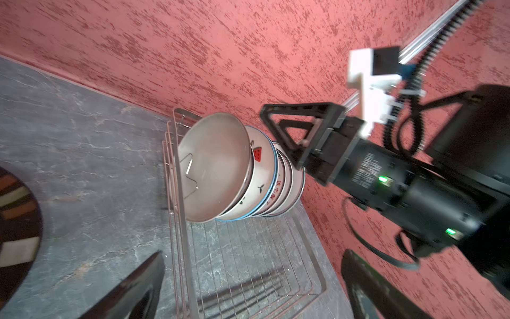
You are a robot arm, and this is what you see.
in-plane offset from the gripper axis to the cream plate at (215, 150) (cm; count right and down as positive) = -7.1, 5.9
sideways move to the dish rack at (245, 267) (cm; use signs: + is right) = -1.4
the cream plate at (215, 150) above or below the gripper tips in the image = above
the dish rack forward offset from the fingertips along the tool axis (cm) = 20.2
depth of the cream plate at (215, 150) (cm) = 36.0
